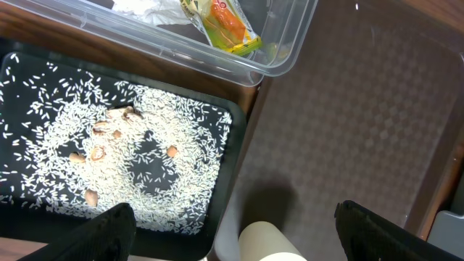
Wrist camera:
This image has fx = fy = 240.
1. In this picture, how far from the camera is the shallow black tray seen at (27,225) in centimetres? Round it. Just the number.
25
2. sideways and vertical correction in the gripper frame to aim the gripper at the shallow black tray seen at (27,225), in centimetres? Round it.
22 left / 13 down
